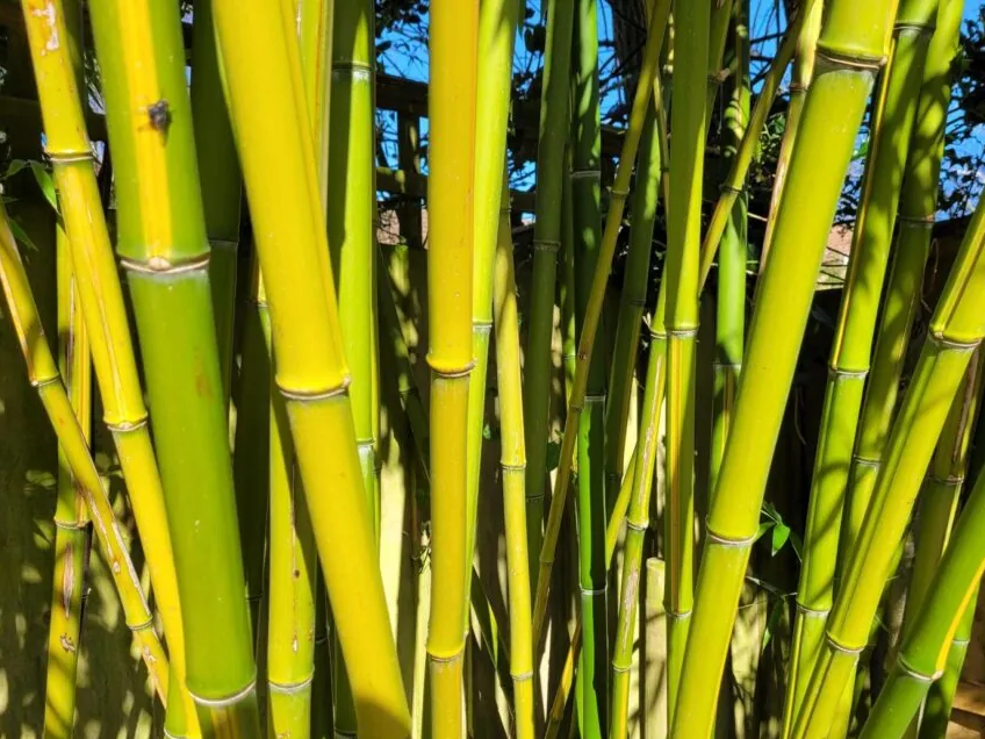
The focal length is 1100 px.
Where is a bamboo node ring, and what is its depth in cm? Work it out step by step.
Location: (849, 59)
Opposite edges: (815, 54), (883, 64)
Apparent size = sqrt((883 - 815)^2 + (64 - 54)^2) = 69 px
True size ≈ 4.8 cm
Distance = focal length * true size / apparent size = 1100 * 4.8 / 69 = 76.5 cm
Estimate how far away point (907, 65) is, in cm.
111.2
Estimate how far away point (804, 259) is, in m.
0.818
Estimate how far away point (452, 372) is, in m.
0.814
